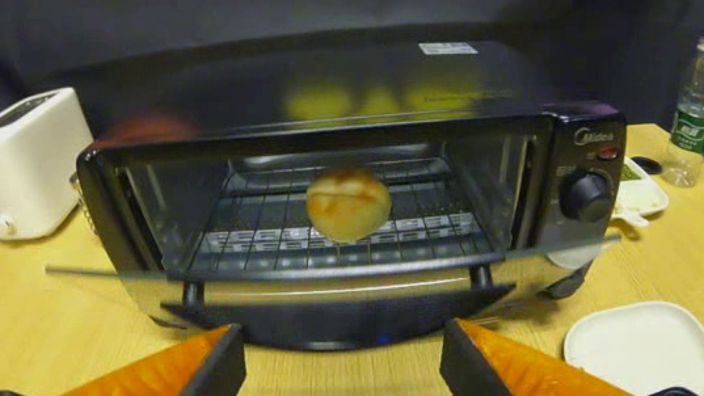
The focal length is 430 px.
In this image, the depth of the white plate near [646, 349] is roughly 25.8 centimetres.
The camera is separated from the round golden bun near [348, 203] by 32.7 centimetres.
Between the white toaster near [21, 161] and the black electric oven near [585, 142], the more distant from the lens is the white toaster.
